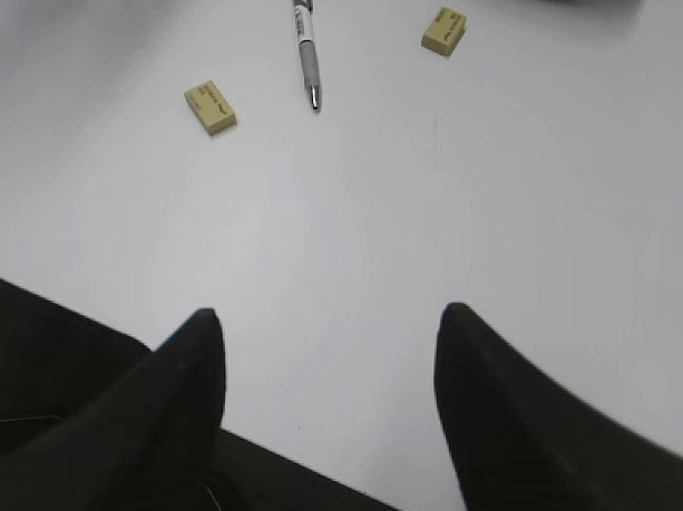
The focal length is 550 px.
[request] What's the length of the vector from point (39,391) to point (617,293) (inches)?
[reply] 41.0
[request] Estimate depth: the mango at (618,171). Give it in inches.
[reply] Not in view
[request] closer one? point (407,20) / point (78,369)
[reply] point (407,20)
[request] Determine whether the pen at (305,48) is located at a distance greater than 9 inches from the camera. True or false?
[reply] True
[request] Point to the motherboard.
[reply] Motherboard not found
